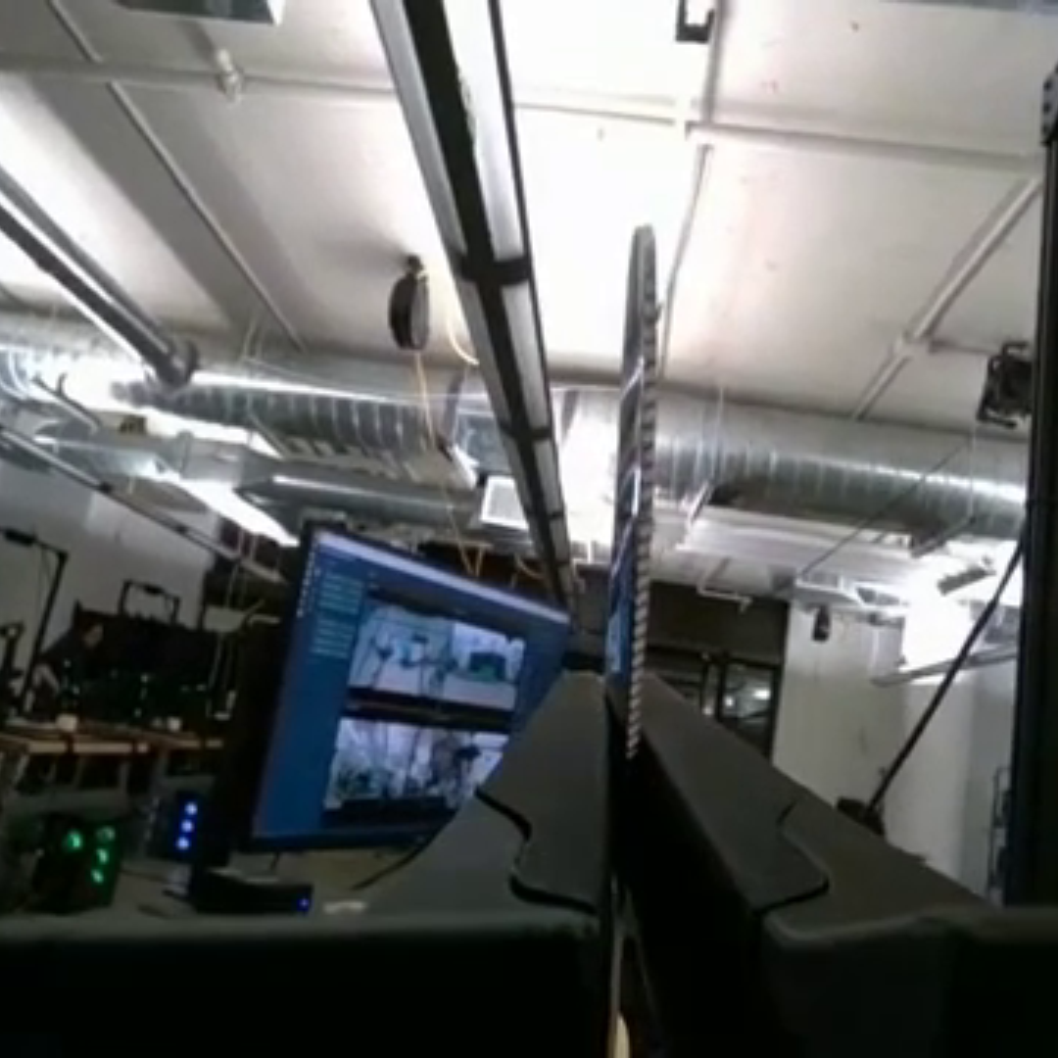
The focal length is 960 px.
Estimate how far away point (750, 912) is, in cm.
6.1
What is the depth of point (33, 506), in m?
5.335
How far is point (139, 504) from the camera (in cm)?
545.8
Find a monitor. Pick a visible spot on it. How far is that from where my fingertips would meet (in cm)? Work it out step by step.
Where the fingertips would meet: pixel (599, 704), depth ≈ 11.0 cm
Monitor: pixel (401, 706), depth ≈ 137.6 cm
Forward = object depth − fingertip depth = 137.6 − 11.0 = 126.6 cm
Right of the fingertips ≈ -16.9 cm
Down from the fingertips ≈ 22.5 cm
Straight-line distance = √(forward² + right² + down²) = √(126.6² + (-16.9)² + 22.5²) = 129.7 cm
